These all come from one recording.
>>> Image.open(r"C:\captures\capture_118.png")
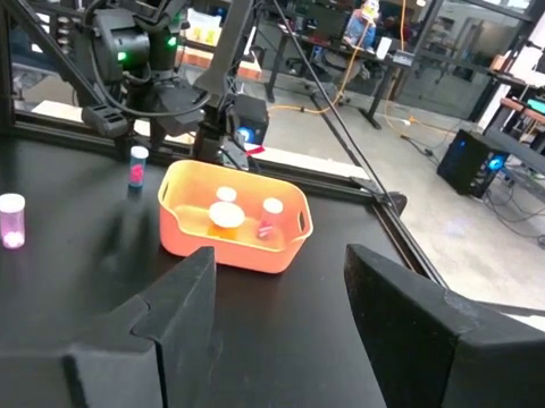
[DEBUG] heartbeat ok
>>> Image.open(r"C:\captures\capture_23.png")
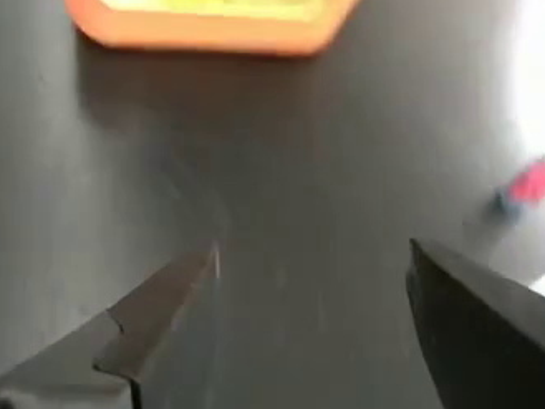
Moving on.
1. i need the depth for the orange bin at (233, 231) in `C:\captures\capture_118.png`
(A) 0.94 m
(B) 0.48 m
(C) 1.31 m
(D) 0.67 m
B
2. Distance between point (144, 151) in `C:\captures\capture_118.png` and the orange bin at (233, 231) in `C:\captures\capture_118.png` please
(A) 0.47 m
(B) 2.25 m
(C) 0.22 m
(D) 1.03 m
C
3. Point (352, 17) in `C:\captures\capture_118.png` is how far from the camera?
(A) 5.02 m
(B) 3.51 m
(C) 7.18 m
B
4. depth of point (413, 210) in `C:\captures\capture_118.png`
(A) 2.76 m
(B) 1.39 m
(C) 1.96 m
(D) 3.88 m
A
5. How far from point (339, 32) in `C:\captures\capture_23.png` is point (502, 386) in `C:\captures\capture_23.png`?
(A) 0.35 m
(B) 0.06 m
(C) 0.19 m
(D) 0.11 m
A
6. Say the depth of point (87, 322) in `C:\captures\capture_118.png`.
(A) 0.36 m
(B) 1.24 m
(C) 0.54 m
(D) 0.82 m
A
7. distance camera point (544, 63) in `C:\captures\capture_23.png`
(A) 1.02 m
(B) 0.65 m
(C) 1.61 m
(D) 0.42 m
D
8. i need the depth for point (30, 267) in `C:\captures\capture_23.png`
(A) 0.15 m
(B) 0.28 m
B
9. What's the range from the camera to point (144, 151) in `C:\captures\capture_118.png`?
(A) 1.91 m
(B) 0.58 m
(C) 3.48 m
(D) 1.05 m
B
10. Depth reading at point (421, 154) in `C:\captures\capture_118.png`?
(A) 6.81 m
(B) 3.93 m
B
